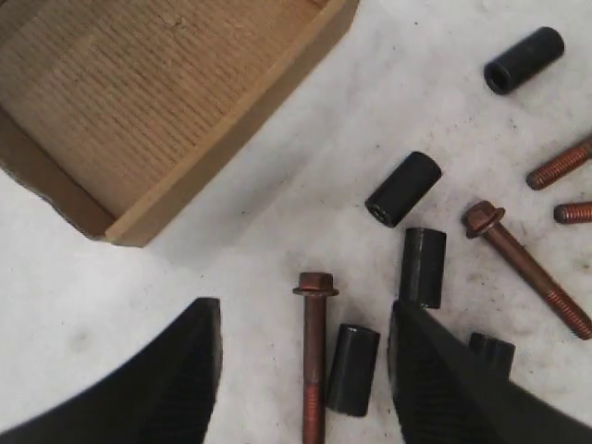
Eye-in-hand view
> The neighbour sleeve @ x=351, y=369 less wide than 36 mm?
yes
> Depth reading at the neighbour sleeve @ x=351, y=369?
189 mm
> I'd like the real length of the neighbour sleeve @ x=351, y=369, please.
35 mm
